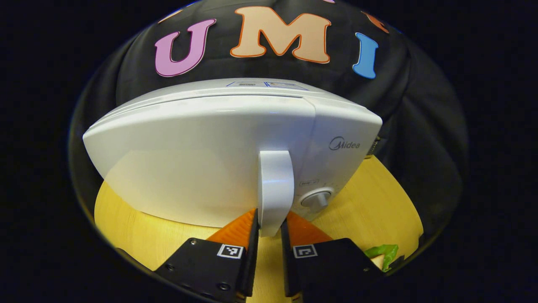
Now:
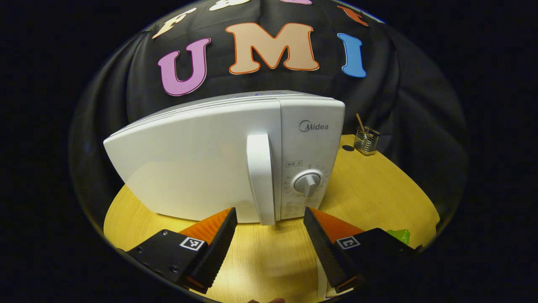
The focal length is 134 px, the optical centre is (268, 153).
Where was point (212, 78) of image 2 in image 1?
[209, 60]
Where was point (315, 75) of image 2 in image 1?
[323, 69]
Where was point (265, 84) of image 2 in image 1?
[267, 71]
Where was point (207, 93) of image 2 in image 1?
[201, 75]
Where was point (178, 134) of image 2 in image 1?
[159, 139]
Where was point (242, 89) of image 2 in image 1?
[241, 73]
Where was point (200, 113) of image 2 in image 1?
[191, 112]
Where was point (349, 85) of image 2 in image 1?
[356, 84]
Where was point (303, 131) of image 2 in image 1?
[332, 149]
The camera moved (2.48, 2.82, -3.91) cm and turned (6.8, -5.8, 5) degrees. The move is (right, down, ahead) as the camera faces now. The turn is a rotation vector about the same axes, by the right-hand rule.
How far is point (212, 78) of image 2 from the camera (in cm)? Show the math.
Match in image 1: (209, 60)
Lens distortion: too large to triangulate
Depth ≈ 44.3 cm
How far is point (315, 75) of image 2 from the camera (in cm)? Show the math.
Match in image 1: (323, 69)
Lens distortion: too large to triangulate
Depth ≈ 44.6 cm
